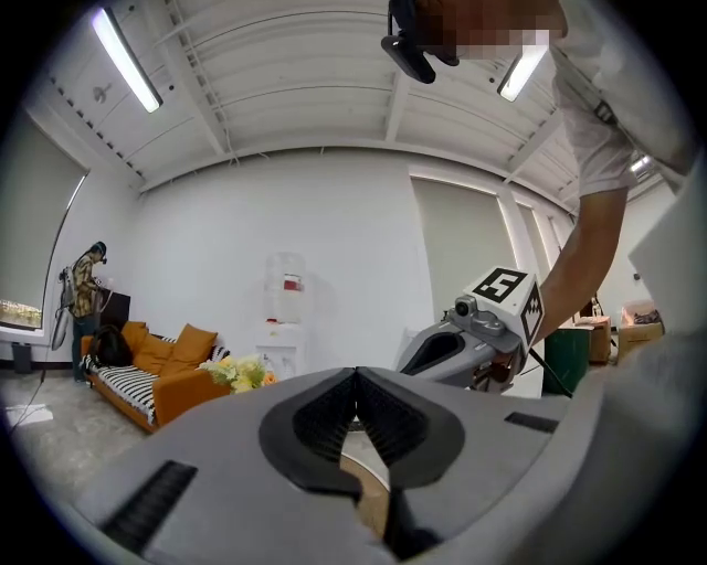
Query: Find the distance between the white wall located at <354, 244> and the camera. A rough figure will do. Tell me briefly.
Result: The range from the camera to the white wall located at <354, 244> is 1.4 m.
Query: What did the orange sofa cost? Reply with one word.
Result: Unknown
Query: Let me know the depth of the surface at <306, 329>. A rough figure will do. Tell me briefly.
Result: From the lens, the surface at <306, 329> is about 1.2 m away.
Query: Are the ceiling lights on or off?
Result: They are on
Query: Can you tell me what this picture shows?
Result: A fisheye view past a grey gripper with black jaws shows a bright white room with an orange sofa, a water dispenser, a person standing at the far left, and another person close by on the right holding a similar gripper.
